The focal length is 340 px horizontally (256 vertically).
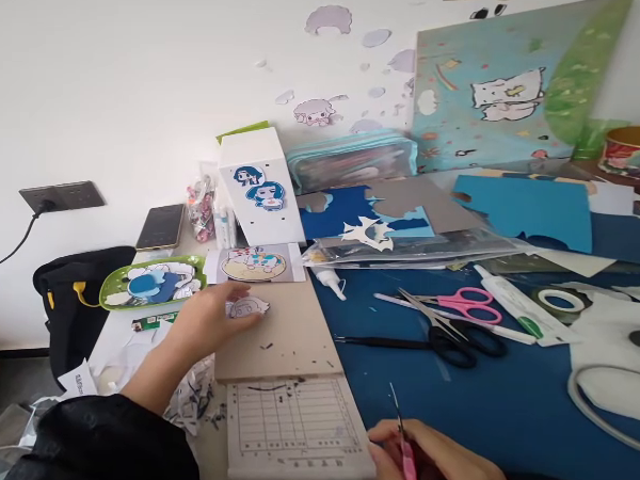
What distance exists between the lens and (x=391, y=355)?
0.442 m

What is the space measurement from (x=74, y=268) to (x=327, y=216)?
604mm

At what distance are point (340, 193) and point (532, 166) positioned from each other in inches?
16.15

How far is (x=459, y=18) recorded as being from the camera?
0.528m

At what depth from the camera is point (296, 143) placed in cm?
64.0

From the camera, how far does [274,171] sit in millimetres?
460

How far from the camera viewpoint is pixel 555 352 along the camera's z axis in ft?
1.535

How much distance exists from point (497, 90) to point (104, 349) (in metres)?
0.803

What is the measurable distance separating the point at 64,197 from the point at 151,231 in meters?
0.283

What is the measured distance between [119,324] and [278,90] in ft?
1.829

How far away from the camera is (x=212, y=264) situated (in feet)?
1.701

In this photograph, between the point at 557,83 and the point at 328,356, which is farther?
the point at 557,83

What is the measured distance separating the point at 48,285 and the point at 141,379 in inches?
25.50

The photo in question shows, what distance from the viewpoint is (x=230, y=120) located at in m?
0.563

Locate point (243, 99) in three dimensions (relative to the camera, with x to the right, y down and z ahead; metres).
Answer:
(-0.124, -0.326, 0.544)

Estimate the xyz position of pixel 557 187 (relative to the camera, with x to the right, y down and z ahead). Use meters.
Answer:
(0.347, -0.117, 0.643)

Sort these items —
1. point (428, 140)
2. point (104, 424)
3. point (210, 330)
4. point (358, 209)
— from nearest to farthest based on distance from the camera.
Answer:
point (104, 424)
point (210, 330)
point (358, 209)
point (428, 140)

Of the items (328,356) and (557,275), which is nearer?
(328,356)

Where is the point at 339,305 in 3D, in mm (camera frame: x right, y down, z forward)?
(19, 109, 493)

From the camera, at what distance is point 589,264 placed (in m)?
0.546

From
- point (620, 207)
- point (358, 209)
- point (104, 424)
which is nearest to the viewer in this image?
point (104, 424)

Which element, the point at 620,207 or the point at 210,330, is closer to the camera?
the point at 210,330

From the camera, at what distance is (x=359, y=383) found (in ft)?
1.355
